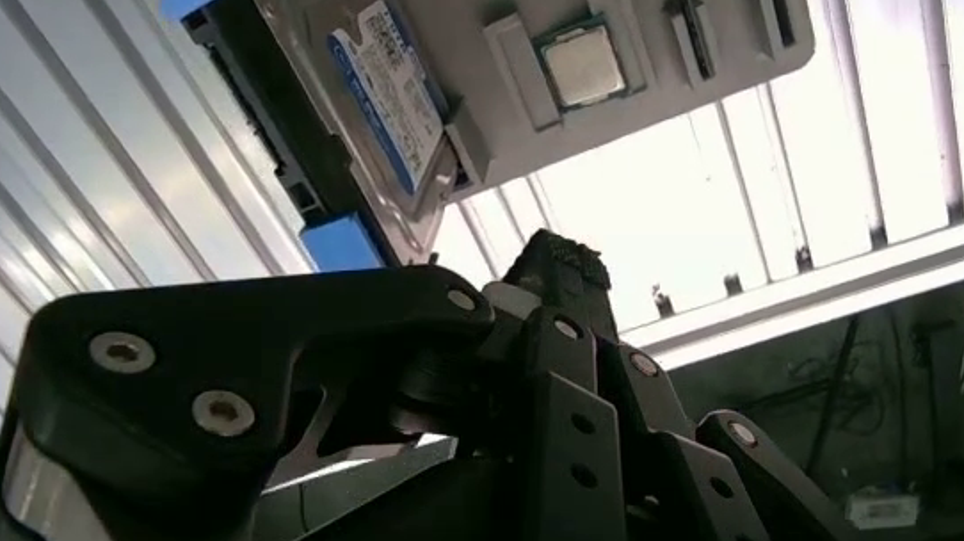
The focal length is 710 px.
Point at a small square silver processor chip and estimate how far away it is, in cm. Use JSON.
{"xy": [582, 63], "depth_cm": 32.2}
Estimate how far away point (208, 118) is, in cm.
36.2
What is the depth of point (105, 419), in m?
0.066
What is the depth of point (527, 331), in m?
0.119
